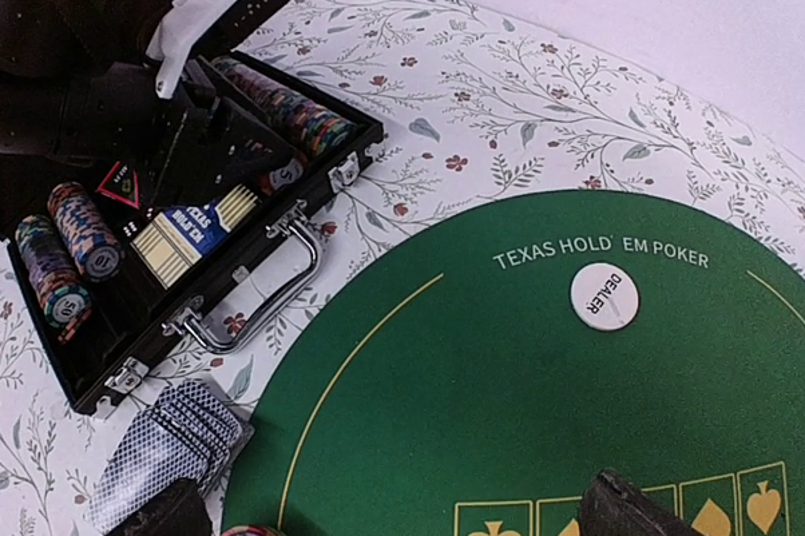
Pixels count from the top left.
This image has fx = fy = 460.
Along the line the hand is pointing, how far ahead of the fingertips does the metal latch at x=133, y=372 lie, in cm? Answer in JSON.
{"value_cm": 14.6}

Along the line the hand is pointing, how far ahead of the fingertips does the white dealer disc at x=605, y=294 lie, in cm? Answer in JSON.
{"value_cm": 17.9}

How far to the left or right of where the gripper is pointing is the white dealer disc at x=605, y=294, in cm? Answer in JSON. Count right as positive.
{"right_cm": 14.0}

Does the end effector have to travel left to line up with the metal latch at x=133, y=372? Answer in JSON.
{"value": true}

